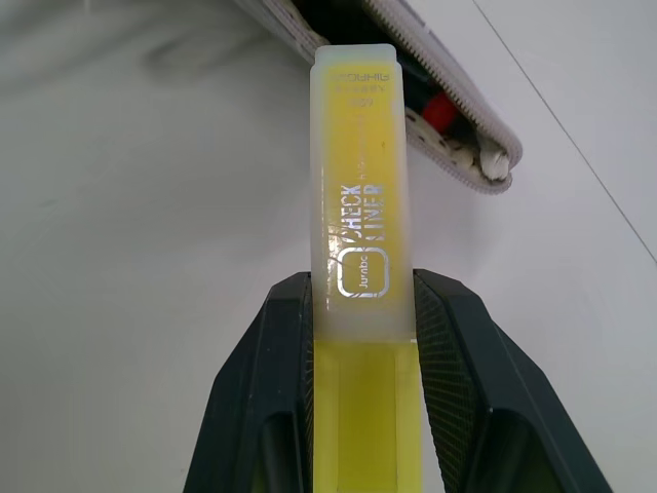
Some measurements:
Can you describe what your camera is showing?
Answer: A yellow highlighter is held between two dark gripper fingers above a pale surface, with an open zippered pouch behind it.
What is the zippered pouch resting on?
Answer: The pouch is on a white surface.
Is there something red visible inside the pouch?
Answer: Yes, there is something red inside it.
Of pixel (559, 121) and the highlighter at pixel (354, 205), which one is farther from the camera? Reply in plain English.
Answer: Of the pair the highlighter at pixel (354, 205) and pixel (559, 121), the one farther out is pixel (559, 121).
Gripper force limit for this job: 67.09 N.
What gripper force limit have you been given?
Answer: 67.09 N
